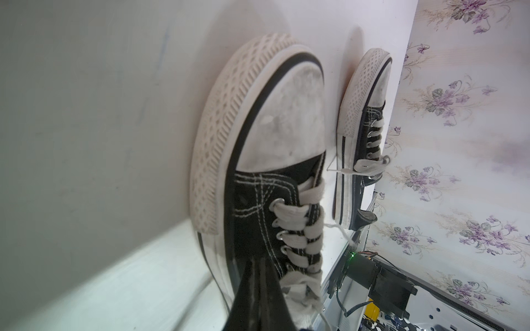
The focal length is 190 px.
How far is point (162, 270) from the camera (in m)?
0.099
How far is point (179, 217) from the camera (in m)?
0.099
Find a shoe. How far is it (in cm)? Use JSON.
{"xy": [361, 163], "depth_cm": 23.5}
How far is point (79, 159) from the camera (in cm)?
6.3
